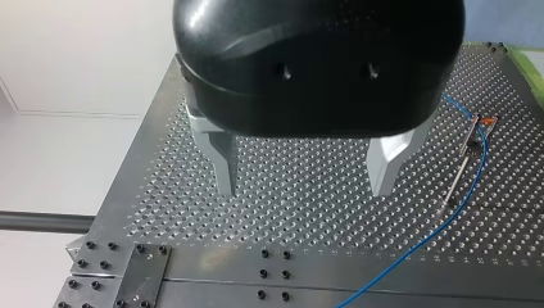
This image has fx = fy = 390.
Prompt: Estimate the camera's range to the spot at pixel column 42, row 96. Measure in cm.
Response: Depth: 177.3 cm.

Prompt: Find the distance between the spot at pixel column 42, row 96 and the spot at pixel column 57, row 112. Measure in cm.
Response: Roughly 9.2 cm in a straight line.

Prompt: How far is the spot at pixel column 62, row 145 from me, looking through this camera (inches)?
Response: Approximately 67.0 in.

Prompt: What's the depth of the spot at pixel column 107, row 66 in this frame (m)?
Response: That's 1.635 m.

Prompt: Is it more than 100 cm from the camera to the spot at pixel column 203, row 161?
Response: no

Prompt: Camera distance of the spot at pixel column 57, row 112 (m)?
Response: Depth: 1.835 m.

